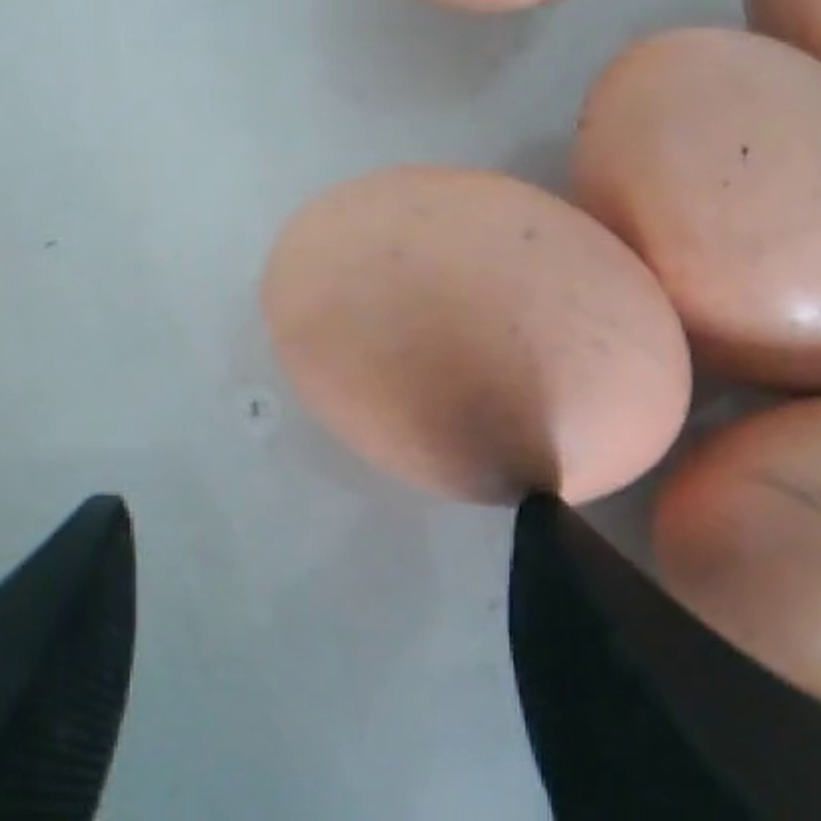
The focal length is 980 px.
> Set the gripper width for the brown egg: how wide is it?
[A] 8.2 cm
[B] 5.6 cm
B
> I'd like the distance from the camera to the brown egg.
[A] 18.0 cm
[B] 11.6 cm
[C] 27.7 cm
B
